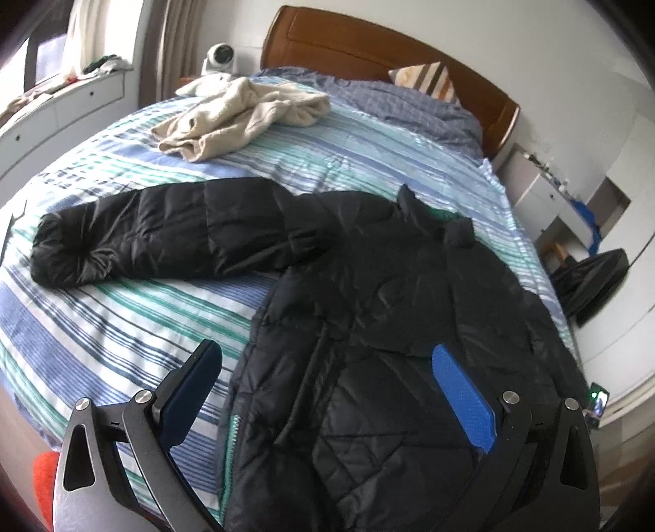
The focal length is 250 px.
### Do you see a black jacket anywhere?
yes

